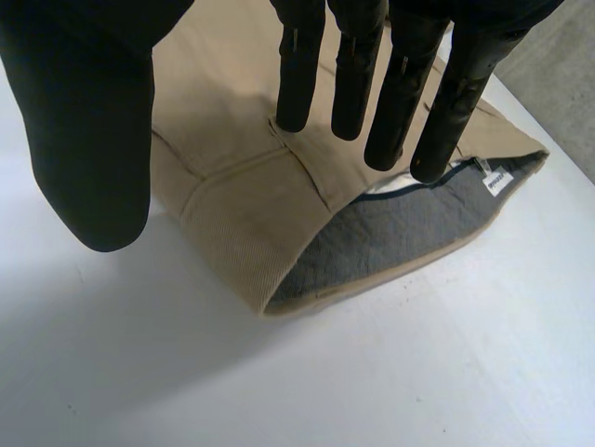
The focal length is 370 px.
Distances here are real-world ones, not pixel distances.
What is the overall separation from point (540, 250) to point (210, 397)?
30.6 centimetres

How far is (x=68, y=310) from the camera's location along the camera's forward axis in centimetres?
10.4

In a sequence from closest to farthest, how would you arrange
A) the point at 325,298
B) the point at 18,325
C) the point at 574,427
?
the point at 18,325
the point at 325,298
the point at 574,427

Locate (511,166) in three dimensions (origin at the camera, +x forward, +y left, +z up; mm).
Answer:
(343, -206, 51)

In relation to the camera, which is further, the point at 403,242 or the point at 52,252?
the point at 403,242

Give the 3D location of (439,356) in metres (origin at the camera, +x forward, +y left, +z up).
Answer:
(0.172, -0.068, -0.064)

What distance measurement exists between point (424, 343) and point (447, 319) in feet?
0.09

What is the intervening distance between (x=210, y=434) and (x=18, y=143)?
0.12 metres

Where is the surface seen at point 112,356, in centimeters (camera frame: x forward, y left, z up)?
(10.3, 5.1, -3.8)

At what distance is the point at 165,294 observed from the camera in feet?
0.39

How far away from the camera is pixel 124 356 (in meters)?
0.10

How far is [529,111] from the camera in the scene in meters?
0.62

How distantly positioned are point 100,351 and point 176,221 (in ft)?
0.17

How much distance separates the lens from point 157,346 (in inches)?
4.32

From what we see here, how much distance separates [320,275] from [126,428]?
91 millimetres

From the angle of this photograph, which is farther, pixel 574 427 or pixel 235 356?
pixel 574 427

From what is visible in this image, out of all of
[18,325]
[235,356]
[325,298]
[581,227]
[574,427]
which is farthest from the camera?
[581,227]

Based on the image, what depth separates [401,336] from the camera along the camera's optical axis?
0.543 ft

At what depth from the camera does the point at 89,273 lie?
0.366ft

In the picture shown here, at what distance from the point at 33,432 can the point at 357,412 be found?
98mm

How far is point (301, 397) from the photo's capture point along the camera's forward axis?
124 millimetres

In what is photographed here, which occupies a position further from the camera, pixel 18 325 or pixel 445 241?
pixel 445 241

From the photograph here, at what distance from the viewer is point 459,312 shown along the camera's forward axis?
0.20m
